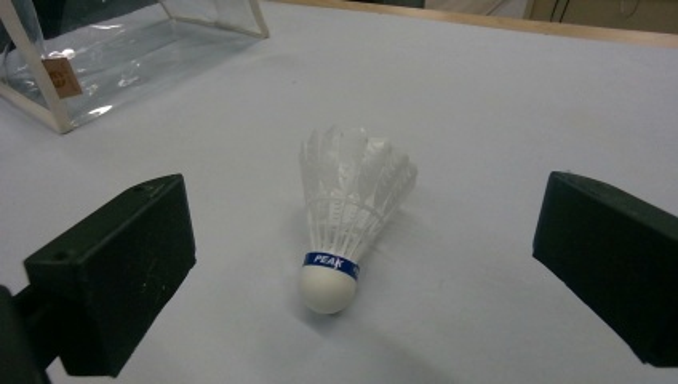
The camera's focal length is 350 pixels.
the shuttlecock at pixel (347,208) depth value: 16 cm
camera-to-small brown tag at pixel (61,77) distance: 29 cm
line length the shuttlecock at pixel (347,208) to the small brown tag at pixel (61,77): 29 cm
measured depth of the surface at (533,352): 14 cm
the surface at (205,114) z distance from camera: 31 cm
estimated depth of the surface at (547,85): 29 cm
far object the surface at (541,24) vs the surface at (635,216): the surface at (541,24)
